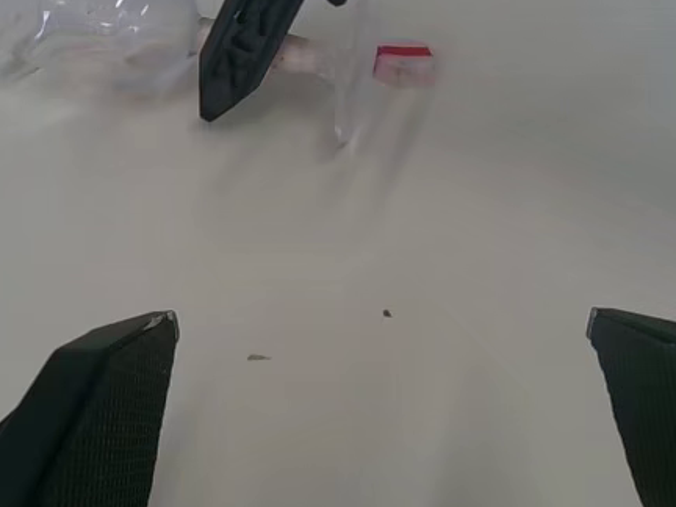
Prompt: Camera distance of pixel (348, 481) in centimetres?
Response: around 15.7 cm

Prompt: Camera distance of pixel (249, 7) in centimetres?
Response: around 25.3 cm

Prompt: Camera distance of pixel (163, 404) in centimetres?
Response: around 9.5 cm

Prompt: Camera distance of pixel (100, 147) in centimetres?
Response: around 26.2 cm

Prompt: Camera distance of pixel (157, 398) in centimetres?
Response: around 9.2 cm

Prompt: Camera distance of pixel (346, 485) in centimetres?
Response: around 15.6 cm

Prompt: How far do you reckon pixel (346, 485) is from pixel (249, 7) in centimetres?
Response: around 19.1 cm

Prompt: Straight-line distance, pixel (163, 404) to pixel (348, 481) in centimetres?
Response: around 7.8 cm

